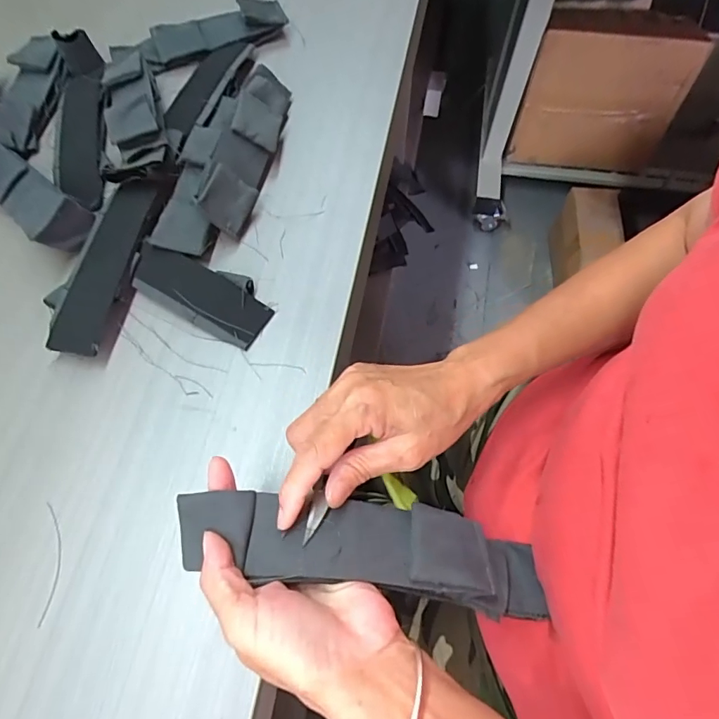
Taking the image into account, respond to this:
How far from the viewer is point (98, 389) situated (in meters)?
0.368

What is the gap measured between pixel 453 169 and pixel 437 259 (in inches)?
16.36

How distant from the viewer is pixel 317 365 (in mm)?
379

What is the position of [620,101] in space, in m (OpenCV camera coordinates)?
(0.630, -0.622, 1.114)

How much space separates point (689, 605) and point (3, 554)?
1.309 ft

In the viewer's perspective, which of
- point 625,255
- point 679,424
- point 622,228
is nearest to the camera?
point 679,424

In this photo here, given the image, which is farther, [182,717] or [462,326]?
[462,326]

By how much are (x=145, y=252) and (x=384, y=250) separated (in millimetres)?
671

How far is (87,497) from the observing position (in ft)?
1.102

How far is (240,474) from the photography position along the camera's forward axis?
343 millimetres

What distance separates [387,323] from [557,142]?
645 mm

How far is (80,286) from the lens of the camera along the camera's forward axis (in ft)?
1.278

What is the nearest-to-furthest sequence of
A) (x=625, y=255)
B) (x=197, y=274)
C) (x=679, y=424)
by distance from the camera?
(x=679, y=424) → (x=625, y=255) → (x=197, y=274)

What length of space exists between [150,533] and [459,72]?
139.6cm

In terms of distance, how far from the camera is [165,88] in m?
0.500

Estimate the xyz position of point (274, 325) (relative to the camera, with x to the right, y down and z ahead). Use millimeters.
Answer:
(-72, -29, 394)

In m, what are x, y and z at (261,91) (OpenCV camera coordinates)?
(-0.097, -0.266, 0.459)

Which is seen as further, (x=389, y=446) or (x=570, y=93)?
(x=570, y=93)

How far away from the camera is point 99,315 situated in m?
0.389

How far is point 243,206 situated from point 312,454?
267 millimetres

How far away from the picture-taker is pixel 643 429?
0.696 feet

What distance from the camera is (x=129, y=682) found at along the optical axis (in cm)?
29.3

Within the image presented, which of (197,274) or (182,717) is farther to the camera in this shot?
(197,274)
